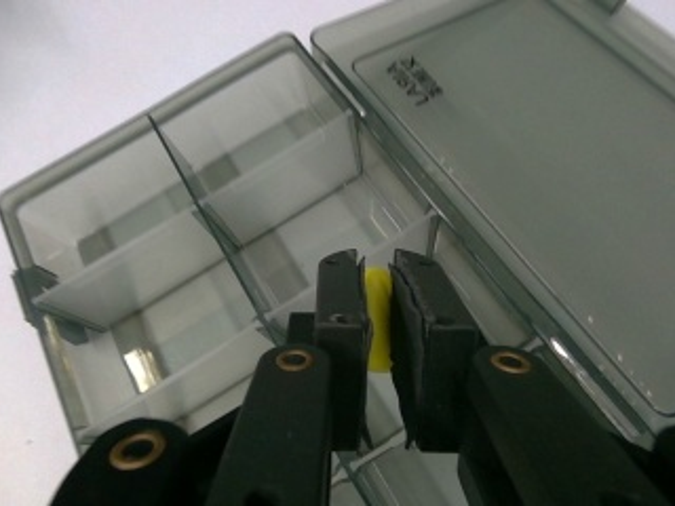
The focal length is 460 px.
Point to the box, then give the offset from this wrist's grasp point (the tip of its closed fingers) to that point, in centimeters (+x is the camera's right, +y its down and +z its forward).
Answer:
[93, 180], offset (-10.5, -3.6, 6.9)

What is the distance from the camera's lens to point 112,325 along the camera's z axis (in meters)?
0.185

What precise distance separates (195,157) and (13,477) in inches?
5.69

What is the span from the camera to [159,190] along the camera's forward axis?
0.207 m

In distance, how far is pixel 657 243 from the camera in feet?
0.560

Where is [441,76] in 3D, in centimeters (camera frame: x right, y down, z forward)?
(4.6, -7.9, 20.5)

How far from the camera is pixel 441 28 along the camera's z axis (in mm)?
214

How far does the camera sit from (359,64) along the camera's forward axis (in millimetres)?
194

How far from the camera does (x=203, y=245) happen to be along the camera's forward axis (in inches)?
6.91

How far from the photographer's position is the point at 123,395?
176 mm

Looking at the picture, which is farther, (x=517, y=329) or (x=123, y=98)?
(x=123, y=98)

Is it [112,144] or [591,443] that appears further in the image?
[112,144]

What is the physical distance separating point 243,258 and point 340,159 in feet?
0.187

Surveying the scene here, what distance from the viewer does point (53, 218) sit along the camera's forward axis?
0.184 meters

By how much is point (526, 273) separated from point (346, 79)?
10.4 cm

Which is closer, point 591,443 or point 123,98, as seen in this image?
point 591,443

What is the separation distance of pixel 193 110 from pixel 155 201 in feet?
0.162

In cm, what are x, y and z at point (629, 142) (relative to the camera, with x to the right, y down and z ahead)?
(11.8, -4.5, 18.7)
